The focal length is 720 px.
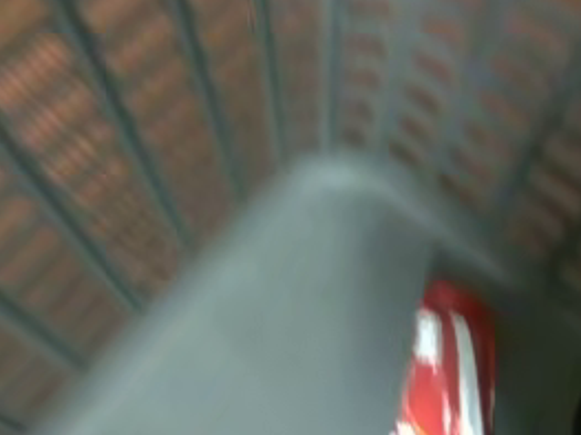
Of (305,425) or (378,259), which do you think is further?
(378,259)

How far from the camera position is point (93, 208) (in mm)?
260

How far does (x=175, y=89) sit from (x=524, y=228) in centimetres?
18.1

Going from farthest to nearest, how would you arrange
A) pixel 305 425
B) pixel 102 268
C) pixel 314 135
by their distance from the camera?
pixel 314 135 → pixel 305 425 → pixel 102 268

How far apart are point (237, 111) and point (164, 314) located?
0.11 m

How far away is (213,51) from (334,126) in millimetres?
113

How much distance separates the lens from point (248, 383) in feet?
1.13

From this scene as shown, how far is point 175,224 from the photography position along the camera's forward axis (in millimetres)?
315

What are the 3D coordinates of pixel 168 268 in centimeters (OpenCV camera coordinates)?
(-5.7, 2.3, 33.6)

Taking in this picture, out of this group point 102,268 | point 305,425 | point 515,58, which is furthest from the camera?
point 305,425

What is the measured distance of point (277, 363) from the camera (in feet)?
1.14

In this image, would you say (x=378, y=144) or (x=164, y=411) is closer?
(x=164, y=411)

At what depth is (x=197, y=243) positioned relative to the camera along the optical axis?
0.34m

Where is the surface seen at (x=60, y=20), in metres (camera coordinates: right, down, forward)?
(-0.064, -0.054, 0.191)

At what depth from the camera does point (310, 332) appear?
0.35 m

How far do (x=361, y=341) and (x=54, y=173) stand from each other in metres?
0.18

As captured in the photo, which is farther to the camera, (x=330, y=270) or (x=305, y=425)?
(x=330, y=270)

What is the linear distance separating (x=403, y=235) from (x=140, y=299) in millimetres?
135

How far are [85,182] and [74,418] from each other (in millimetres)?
139

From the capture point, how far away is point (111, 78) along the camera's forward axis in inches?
8.79

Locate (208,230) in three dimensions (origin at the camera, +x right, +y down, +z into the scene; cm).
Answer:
(-4.0, 0.6, 34.3)

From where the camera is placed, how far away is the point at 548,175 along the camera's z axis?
304 mm

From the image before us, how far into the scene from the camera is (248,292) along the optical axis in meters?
0.36
